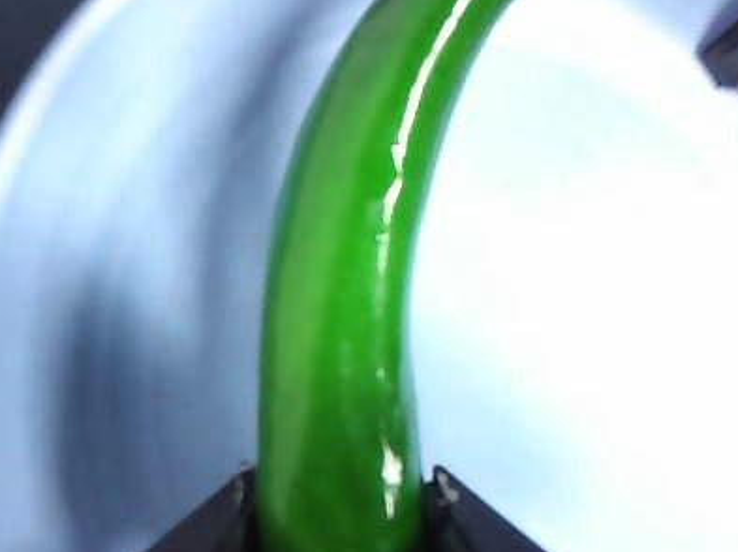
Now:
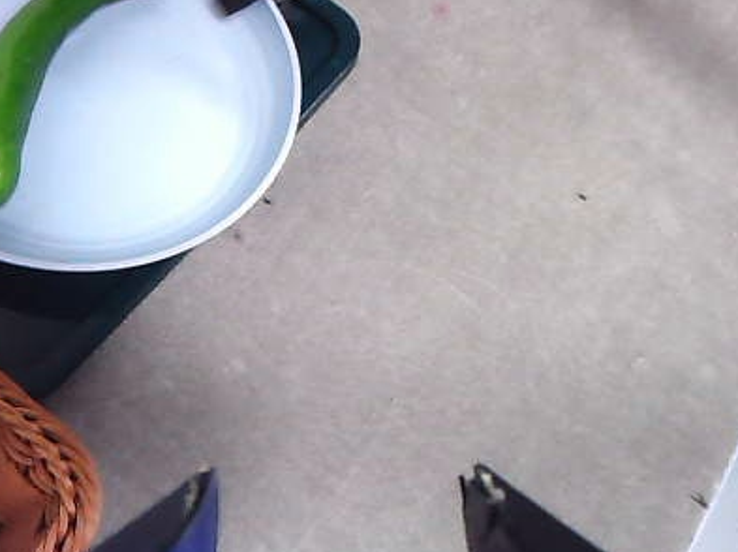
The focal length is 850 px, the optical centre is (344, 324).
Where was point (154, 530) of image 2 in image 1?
on the gripper
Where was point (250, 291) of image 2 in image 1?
hidden
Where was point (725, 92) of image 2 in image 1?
out of view
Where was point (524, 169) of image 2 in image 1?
hidden
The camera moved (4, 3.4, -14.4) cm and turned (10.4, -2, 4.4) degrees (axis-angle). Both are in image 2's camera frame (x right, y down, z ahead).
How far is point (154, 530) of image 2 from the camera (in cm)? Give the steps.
Same point in image 1: it moves with the camera, so can't triangulate
Depth ≈ 9.5 cm
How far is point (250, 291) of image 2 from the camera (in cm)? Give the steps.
Same point in image 1: hidden, so can't triangulate
Depth ≈ 39.9 cm
